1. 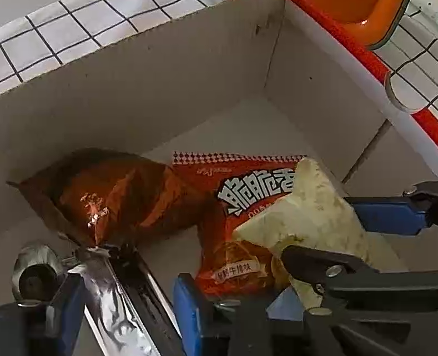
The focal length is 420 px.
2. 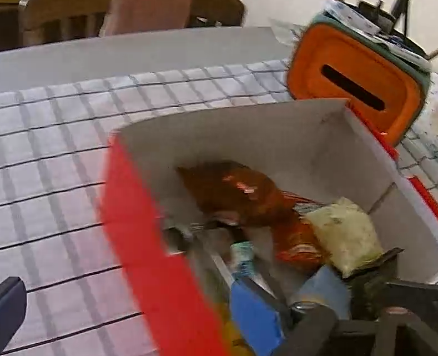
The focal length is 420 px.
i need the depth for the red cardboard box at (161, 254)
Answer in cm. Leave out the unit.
27.1
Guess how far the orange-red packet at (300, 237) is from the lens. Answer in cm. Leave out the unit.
38.8
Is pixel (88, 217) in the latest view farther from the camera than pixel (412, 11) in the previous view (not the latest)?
no
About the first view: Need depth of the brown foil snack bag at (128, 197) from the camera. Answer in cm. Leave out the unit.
20.2
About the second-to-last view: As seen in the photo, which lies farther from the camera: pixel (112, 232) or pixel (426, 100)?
pixel (426, 100)
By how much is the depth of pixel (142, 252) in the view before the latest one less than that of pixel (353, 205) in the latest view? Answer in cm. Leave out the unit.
13.2
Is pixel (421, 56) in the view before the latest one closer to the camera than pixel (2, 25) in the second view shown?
yes
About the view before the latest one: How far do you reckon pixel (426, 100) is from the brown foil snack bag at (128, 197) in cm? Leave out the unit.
31.1
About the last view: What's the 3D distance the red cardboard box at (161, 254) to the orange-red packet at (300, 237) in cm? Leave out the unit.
16.5
